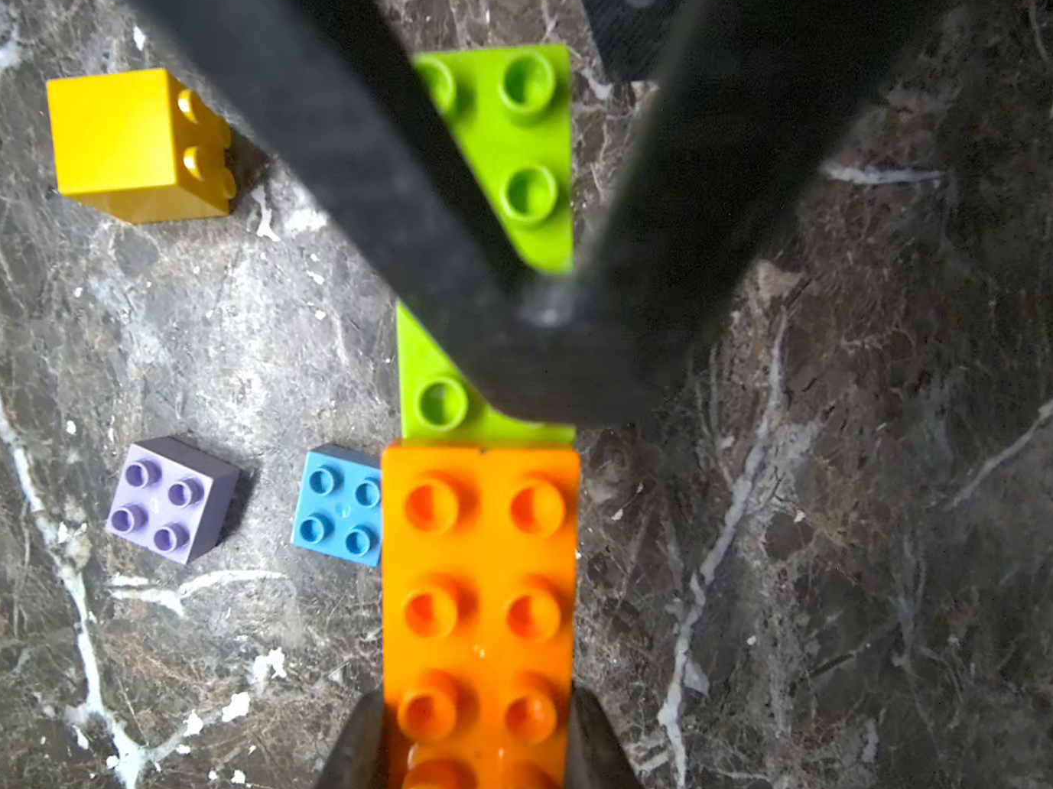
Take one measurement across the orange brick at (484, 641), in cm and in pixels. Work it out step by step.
Real span ≈ 3.1 cm
Opposite edges: (384, 640), (572, 642)
Span in pixels = √((572 - 384)² + (642 - 640)²) = 188 px
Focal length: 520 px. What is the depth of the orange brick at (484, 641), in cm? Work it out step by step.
Depth = focal length × real span / span in pixels = 520 × 3.1 / 188 = 8.6 cm
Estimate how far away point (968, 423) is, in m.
0.18
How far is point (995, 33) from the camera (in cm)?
16.8
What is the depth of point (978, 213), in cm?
17.4
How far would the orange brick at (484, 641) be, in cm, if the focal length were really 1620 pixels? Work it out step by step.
Depth = focal length × real span / span in pixels = 1620 × 3.1 / 188 = 26.7 cm
